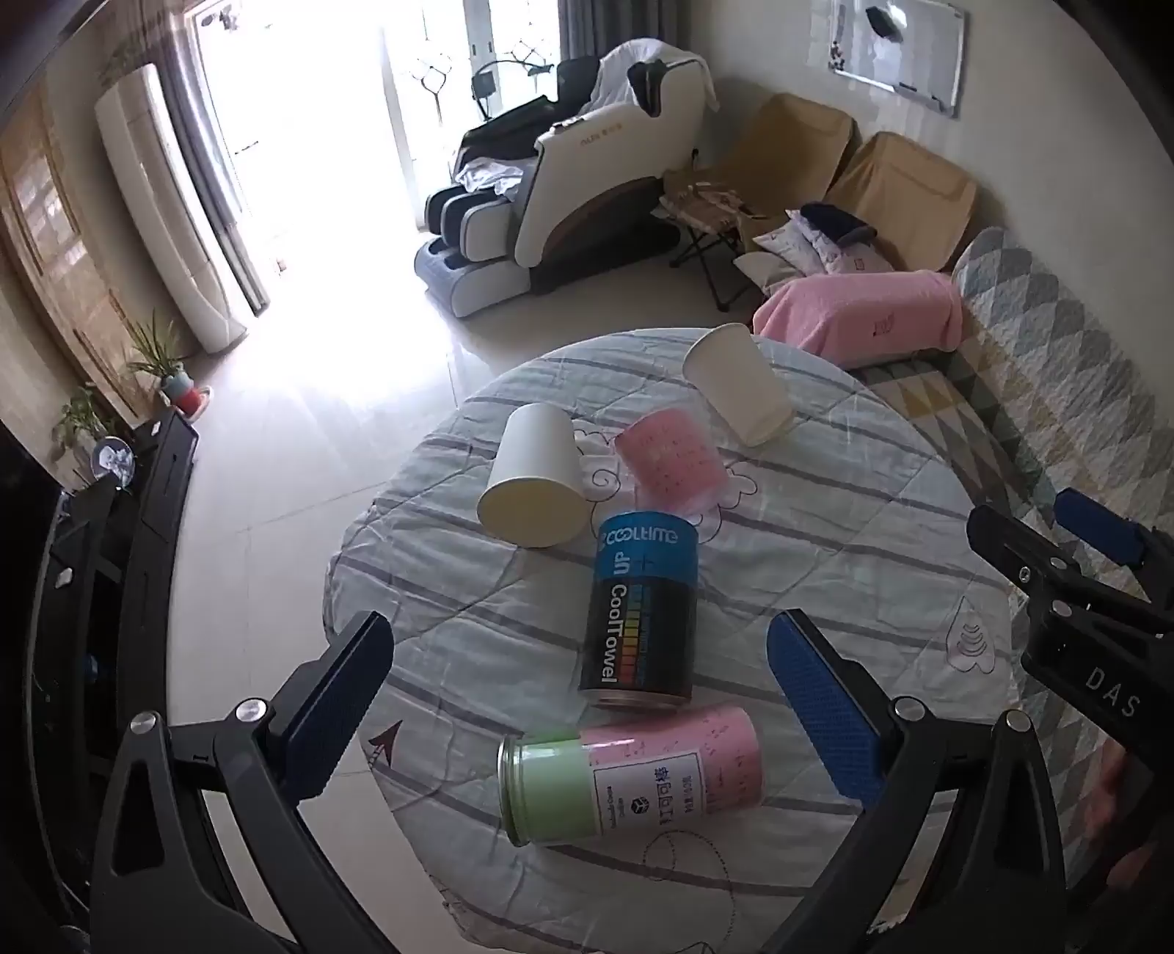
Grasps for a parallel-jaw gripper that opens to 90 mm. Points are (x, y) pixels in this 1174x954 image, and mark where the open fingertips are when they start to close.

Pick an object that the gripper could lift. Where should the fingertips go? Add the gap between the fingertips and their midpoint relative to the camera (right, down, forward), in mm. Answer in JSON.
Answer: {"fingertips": [[559, 685], [710, 659]], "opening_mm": 89, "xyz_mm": [34, 109, 240]}

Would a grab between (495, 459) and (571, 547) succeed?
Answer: No

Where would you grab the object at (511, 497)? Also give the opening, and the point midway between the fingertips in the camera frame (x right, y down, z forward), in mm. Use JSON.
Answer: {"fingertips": [[486, 466], [595, 463]], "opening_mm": 77, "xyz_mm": [-26, -13, 316]}

